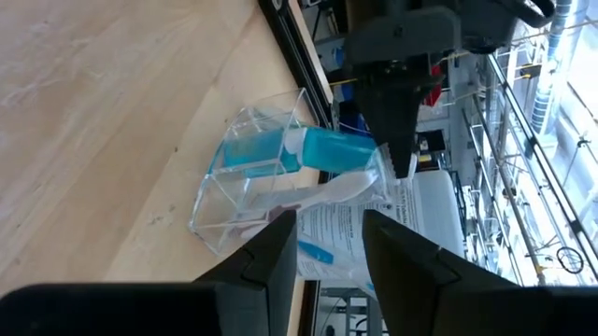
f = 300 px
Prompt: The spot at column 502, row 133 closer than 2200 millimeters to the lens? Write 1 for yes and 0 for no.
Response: 0

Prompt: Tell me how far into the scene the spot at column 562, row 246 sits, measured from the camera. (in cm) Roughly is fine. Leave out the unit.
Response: 351

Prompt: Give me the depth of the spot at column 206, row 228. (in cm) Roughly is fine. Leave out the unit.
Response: 28

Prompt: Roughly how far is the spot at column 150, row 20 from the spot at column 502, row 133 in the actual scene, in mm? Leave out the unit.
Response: 5017

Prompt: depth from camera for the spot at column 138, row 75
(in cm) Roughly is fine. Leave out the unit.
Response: 23

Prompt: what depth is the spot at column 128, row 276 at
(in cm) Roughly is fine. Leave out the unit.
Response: 20

